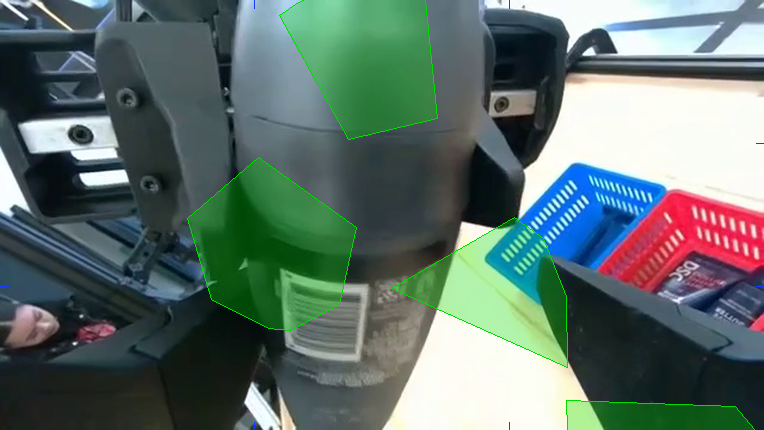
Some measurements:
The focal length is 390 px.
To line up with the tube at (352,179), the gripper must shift left.
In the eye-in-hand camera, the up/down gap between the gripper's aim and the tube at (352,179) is 4.0 centimeters up.
